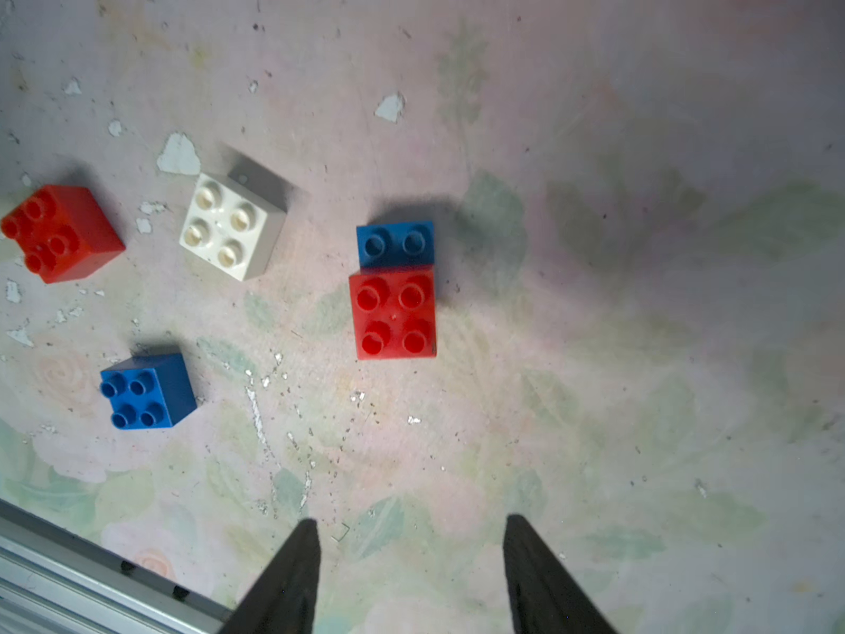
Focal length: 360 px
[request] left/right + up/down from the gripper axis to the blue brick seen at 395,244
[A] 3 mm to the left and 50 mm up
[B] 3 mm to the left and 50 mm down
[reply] A
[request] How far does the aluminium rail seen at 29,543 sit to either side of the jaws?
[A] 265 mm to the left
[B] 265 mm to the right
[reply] A
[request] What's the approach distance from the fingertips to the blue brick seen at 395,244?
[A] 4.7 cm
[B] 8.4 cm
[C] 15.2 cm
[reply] B
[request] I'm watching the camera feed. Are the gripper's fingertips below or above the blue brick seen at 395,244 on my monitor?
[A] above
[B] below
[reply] B
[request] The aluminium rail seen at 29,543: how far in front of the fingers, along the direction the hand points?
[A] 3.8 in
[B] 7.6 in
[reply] A
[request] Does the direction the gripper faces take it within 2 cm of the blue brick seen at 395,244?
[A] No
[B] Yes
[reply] A
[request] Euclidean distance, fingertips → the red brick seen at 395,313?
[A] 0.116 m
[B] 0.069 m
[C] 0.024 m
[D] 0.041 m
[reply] B
